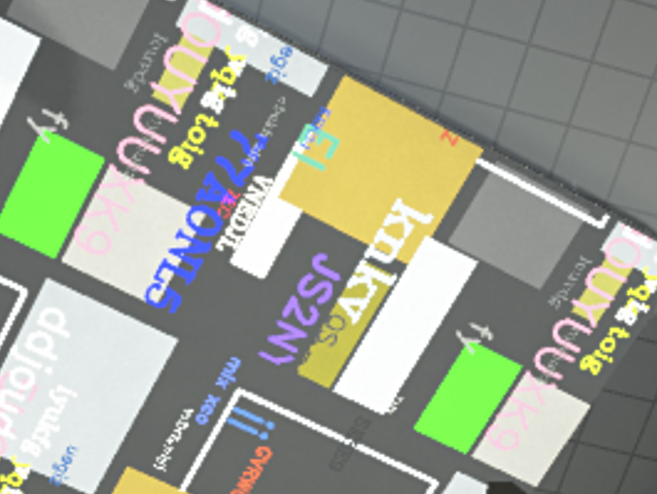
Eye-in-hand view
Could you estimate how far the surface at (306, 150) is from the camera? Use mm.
Close to 190 millimetres.
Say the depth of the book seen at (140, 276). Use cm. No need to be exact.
I'd estimate 19 centimetres.
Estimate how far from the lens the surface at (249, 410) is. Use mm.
209 millimetres or so.
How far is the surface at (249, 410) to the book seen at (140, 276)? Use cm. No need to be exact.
About 4 centimetres apart.
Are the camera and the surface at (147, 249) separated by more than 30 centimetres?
no
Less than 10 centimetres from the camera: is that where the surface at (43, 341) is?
no
